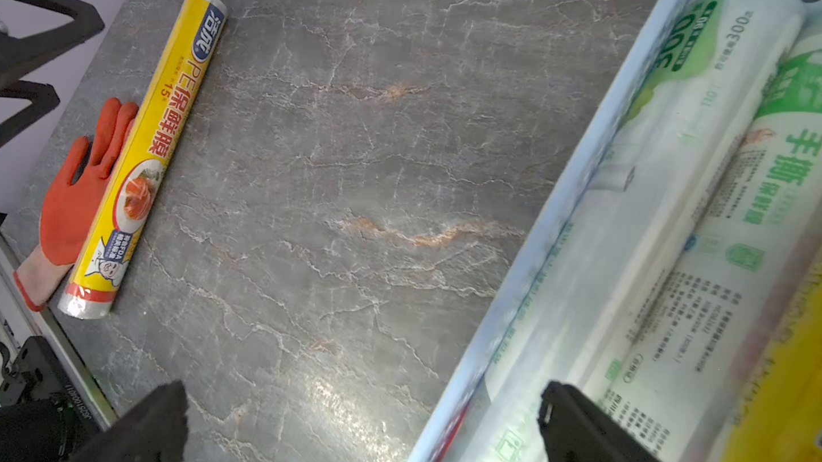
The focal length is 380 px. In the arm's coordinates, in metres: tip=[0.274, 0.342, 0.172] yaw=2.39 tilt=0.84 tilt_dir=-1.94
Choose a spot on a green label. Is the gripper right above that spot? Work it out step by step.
Green label: at (807, 77)
Going straight down, the gripper lands at: (461, 358)
Error right in the picture ≈ 0.167 m
Error up in the picture ≈ 0.117 m
Picture right, in the arm's axes = (cos(yaw), sin(yaw)) = (cos(2.39), sin(2.39)) = (-0.731, 0.683)
Picture up, in the arm's axes = (-sin(yaw), cos(yaw)) = (-0.683, -0.731)
Move = error right × picture right + error up × picture up = 0.167 × (-0.731, 0.683) + 0.117 × (-0.683, -0.731) = (-0.202, 0.029) m
New position = tip + move = (0.274, 0.342) + (-0.202, 0.029) = (0.072, 0.371) m
Distance to move = √((-0.202)² + 0.029²) = 0.204 m
Lined up (within 0.02 m)? 0.204 ≥ 0.02, so no
